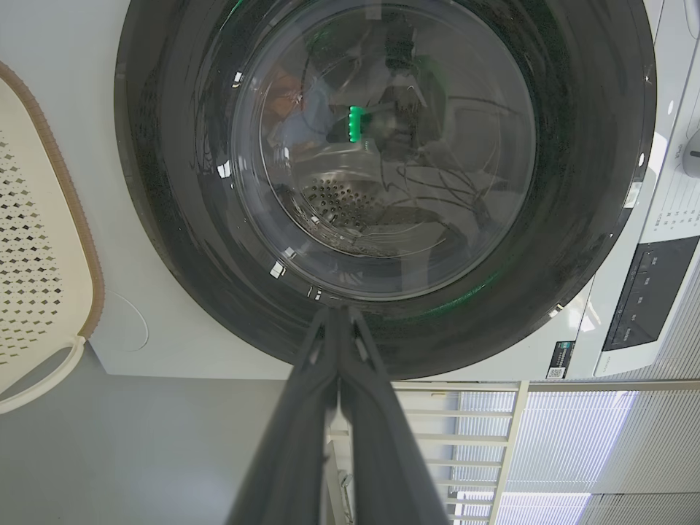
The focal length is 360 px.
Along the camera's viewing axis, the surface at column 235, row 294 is 37.0 centimetres out.
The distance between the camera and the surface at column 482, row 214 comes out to 36.0 centimetres.
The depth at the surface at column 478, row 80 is 30.4 centimetres.
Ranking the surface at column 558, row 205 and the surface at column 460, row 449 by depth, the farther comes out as the surface at column 460, row 449.
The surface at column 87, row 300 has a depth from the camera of 38.1 centimetres.
